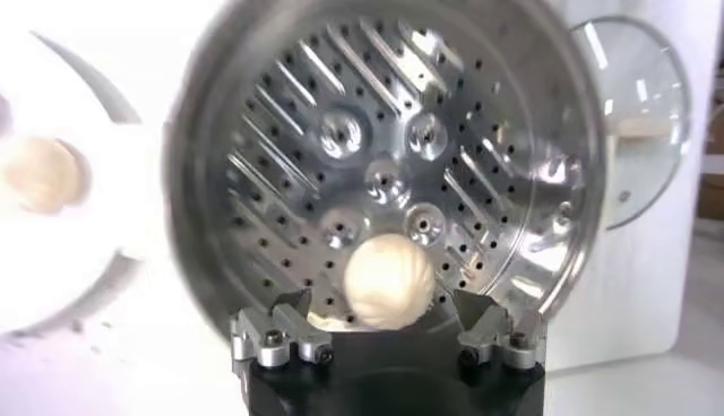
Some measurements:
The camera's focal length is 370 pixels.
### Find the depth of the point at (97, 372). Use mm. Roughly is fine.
~427 millimeters

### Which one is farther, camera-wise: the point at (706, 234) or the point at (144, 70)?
the point at (706, 234)

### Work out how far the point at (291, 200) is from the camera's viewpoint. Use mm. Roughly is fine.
~303 millimeters

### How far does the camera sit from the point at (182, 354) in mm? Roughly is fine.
~446 millimeters

